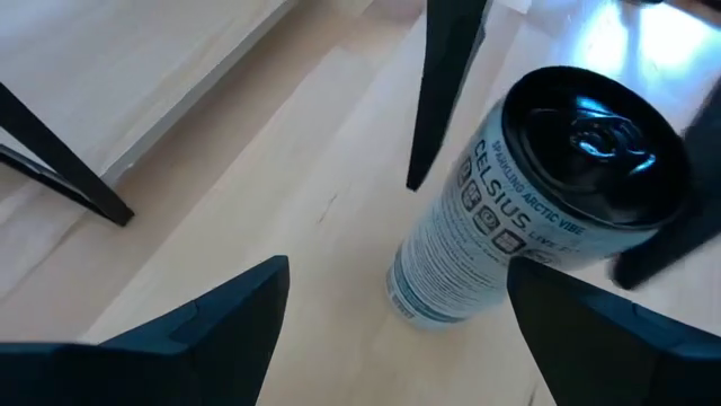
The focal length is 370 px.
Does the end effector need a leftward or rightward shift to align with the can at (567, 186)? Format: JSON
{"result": "right"}
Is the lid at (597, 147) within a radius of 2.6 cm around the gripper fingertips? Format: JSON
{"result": false}
